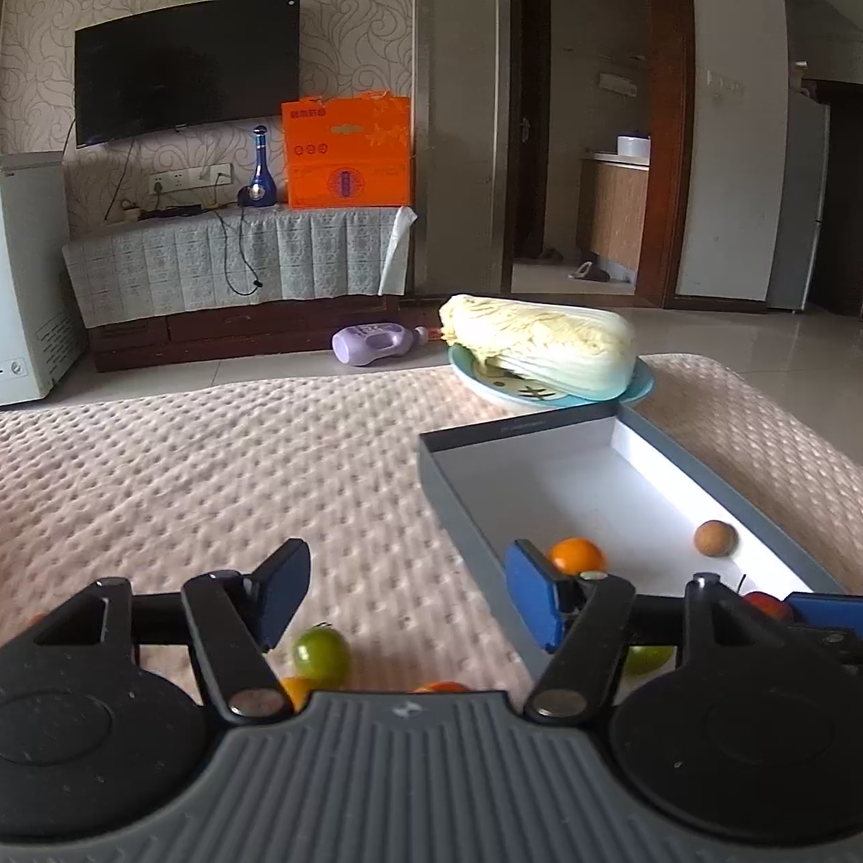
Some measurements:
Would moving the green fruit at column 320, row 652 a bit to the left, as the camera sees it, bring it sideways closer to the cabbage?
no
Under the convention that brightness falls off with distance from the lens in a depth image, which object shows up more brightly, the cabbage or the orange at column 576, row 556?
the orange
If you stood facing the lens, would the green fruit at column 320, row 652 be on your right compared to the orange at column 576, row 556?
yes
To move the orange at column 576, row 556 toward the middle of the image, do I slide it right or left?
left
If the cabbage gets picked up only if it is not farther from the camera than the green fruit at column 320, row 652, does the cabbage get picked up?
no
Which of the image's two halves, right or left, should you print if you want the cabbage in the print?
right
